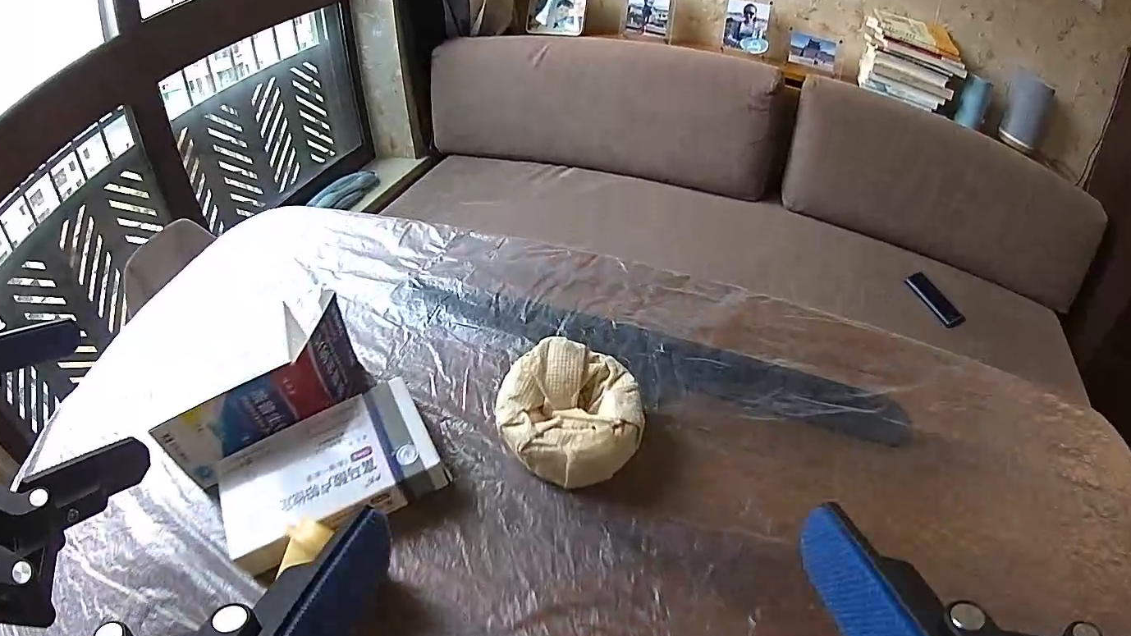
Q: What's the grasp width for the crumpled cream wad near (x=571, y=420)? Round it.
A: 5 cm
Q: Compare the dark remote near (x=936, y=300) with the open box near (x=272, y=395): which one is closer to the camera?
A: The open box
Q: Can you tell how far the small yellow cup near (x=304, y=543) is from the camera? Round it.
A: 13 cm
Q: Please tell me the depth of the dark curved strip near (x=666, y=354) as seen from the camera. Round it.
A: 23 cm
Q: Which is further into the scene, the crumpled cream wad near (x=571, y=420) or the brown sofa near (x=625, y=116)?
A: The brown sofa
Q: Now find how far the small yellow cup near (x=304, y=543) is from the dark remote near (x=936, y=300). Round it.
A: 120 cm
